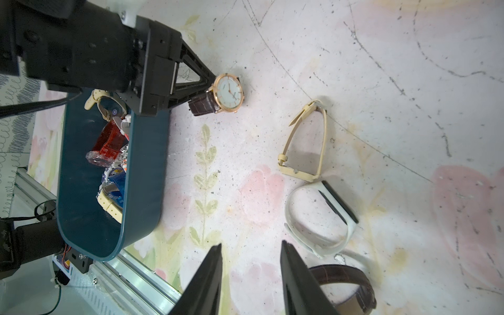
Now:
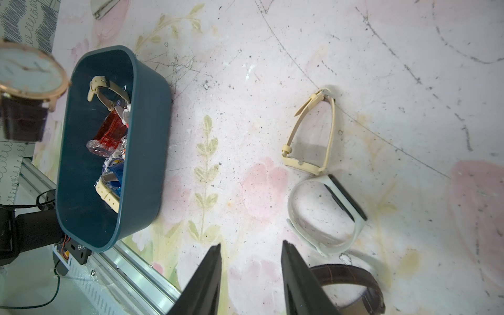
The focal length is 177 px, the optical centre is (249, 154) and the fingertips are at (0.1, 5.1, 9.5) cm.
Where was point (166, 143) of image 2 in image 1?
[165, 152]
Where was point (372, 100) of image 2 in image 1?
[361, 110]
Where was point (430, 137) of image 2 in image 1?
[414, 144]
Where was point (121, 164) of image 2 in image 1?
[121, 174]
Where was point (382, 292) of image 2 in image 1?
[374, 289]
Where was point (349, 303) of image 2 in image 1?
[344, 300]
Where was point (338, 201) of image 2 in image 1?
[332, 206]
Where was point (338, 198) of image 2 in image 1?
[332, 202]
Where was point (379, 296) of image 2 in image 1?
[371, 292]
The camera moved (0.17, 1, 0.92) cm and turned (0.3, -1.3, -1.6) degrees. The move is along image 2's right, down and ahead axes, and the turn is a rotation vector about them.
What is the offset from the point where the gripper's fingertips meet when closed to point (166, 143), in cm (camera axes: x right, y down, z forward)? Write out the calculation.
Same point in image 1: (165, 152)
Lens distortion: small
With the camera's turn undone = (165, 152) rotated by (-0.3, 1.3, 1.6) degrees = (170, 151)
Disparity in y = 151 - 143 = 8 px, too small to triangulate
Depth by eye ≈ 26.1 cm
Right of the camera ≈ -12.3 cm
Down from the camera ≈ -1.4 cm
Offset = (right, down, depth) - fingertips = (-12.3, -1.4, 26.1) - (0.1, 5.1, 9.5) = (-12.4, -6.5, 16.6) cm
Between the fingers? no
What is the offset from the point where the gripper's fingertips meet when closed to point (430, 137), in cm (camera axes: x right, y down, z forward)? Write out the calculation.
Same point in image 1: (414, 144)
Lens distortion: small
With the camera's turn undone = (414, 144) rotated by (-0.3, 1.3, 1.6) degrees = (422, 149)
Disparity in y = 149 - 137 = 12 px
Pixels from centre = 149 - 154 = -5 px
Depth = (focal length * move down - pixels from centre * move ahead) / disparity = (177 * 1 - (-5) * 0.92) / 12 = (177 - (-4.6)) / 12 = 181.6 / 12 = 15.1 cm
Right of the camera ≈ 15.6 cm
Down from the camera ≈ -1.3 cm
Offset = (right, down, depth) - fingertips = (15.6, -1.3, 15.1) - (0.1, 5.1, 9.5) = (15.5, -6.4, 5.6) cm
Between the fingers? no
